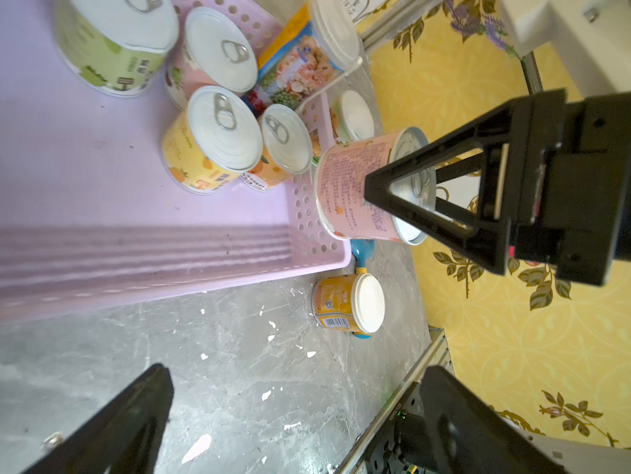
The yellow can near (212, 145) is located 0.19m from the end effector's fingertips.
The end effector points straight at the tall can near (115, 38) after shifting 0.12m to the left and 0.12m up.
